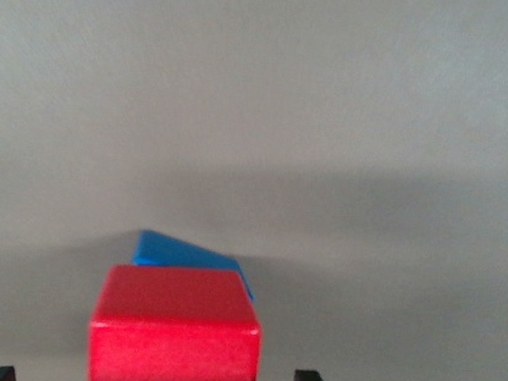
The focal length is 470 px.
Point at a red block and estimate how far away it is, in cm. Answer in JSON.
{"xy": [176, 332], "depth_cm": 13.4}
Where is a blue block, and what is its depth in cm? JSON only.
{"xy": [156, 249], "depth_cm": 21.3}
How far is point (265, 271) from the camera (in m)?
0.229
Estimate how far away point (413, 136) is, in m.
0.218
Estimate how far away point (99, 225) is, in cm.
22.1
